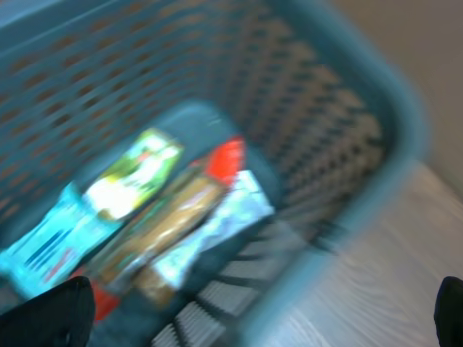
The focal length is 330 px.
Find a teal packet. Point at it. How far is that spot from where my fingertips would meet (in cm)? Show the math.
Where the fingertips would meet: at (256, 296), depth ≈ 9.5 cm
Teal packet: at (39, 261), depth ≈ 37.8 cm
Ahead = object depth - fingertip depth = 37.8 - 9.5 = 28.3 cm
Right of the fingertips ≈ -25.7 cm
Down from the fingertips ≈ 6.1 cm
Straight-line distance = √(ahead² + right² + down²) = √(28.3² + (-25.7)² + 6.1²) = 38.7 cm
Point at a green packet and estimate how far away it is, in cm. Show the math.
Pixel: (134, 178)
Opposite edges: (99, 214), (172, 139)
Apparent span = √((172 - 99)² + (214 - 139)²) = 105 px
Physical span ≈ 13.6 cm
Distance from the camera = focal length · physical span / apparent span = 330 · 13.6 / 105 = 42.7 cm
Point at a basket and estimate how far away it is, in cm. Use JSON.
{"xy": [68, 74], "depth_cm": 30.6}
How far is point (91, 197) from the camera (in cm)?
39.9
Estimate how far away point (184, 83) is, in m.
0.466
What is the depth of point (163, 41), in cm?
37.1
